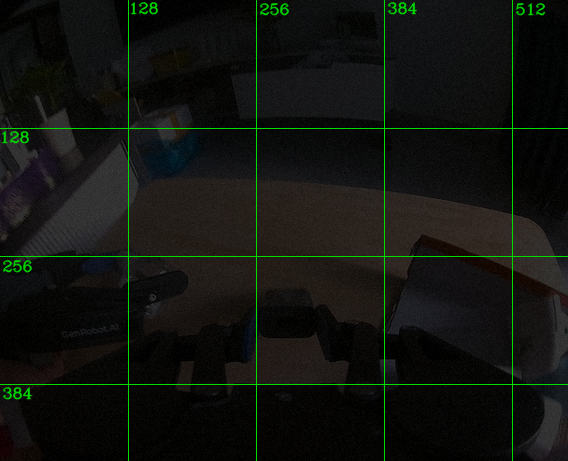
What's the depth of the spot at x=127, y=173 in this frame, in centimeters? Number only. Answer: 58.5
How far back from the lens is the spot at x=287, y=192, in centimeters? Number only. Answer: 29.5
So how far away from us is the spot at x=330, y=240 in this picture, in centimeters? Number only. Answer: 24.0
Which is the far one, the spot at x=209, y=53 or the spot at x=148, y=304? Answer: spot at x=209, y=53
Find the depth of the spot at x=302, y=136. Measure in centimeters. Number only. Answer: 117.8
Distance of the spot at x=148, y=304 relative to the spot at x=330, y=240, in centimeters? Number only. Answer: 16.2
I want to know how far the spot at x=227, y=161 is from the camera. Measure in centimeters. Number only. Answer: 110.0
